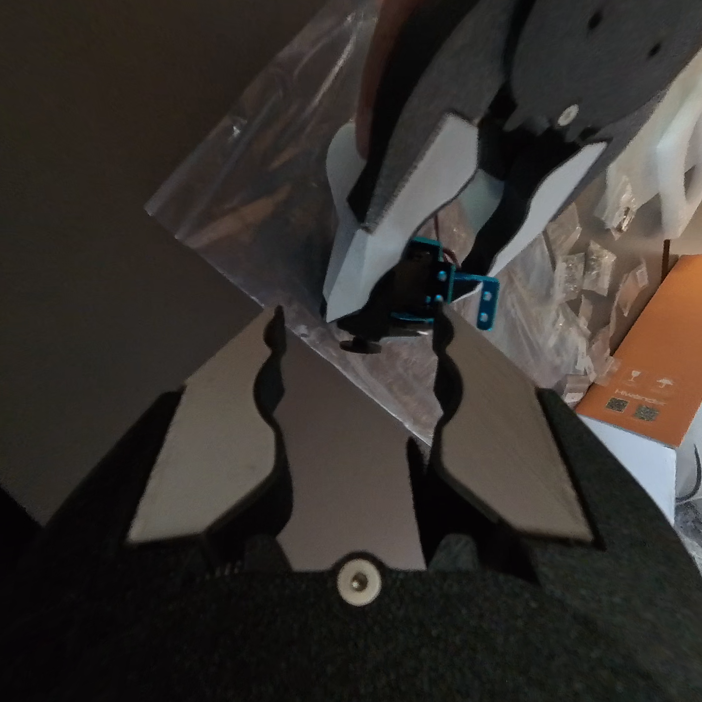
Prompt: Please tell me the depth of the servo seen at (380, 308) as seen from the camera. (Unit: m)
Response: 0.153

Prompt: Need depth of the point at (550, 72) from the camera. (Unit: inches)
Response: 3.6

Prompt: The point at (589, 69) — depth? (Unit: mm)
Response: 94

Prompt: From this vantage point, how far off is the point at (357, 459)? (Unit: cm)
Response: 22.5

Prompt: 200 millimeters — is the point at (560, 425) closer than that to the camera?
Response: yes

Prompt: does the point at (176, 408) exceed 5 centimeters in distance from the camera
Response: yes

